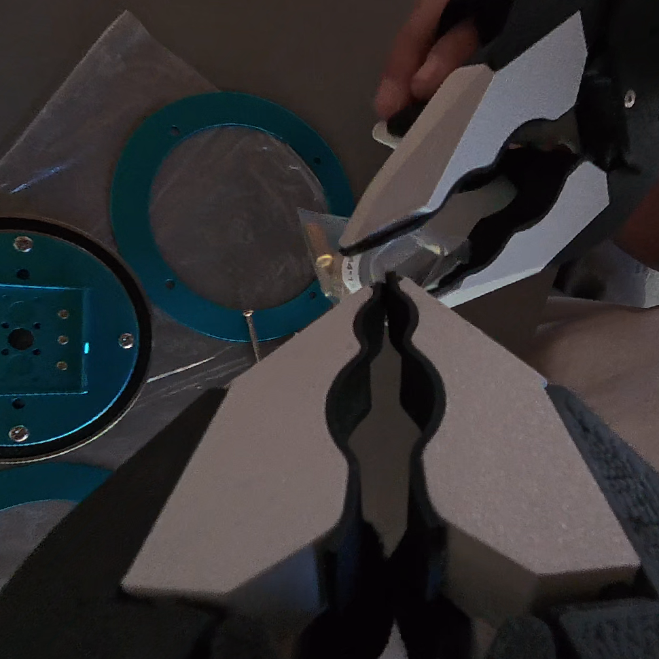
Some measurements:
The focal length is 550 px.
1. Let me know the depth of the spot at pixel x=600, y=525.
Options: 131 mm | 68 mm | 255 mm | 495 mm
68 mm
2. Give me the depth of the spot at pixel x=62, y=390.
Options: 225 mm | 349 mm
225 mm
3. Assess if the spot at pixel x=429, y=308 is at a larger distance from the camera than the spot at pixel x=295, y=195.
Options: No | Yes
No
